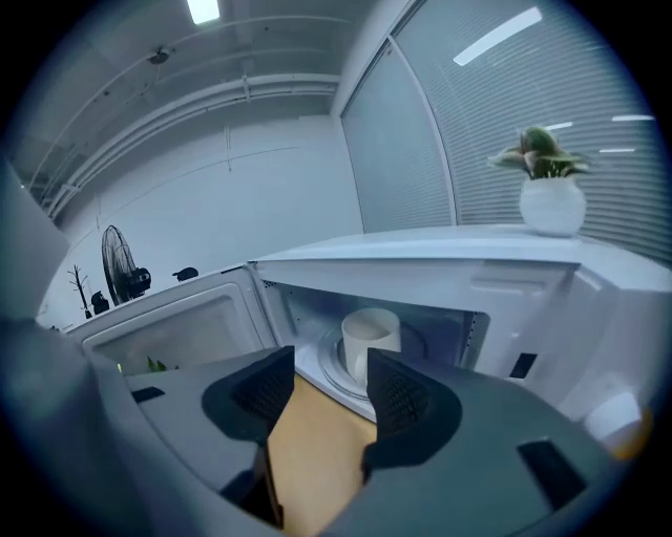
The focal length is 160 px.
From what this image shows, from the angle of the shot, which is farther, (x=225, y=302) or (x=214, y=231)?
(x=214, y=231)

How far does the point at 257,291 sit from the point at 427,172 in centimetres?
104.9

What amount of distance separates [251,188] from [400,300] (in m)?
1.99

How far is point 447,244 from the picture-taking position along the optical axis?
0.303 ft

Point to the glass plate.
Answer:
(324, 363)

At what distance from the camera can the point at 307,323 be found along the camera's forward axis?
352mm

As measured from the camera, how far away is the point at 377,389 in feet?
0.28

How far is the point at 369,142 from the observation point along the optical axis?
3.865 ft

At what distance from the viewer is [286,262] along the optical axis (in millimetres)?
175

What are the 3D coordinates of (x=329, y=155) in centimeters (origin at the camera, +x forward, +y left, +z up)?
(169.9, 5.2, 140.3)

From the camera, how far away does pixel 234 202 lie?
5.029 feet

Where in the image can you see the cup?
(369, 338)

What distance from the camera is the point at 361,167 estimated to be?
142.2 centimetres

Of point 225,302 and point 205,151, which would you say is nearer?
point 225,302

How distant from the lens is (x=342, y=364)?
10.37 inches

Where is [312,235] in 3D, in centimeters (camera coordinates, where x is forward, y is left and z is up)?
(179.5, 24.3, 39.9)

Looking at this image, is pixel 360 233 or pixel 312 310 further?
pixel 360 233

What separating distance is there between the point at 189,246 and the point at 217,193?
693 millimetres
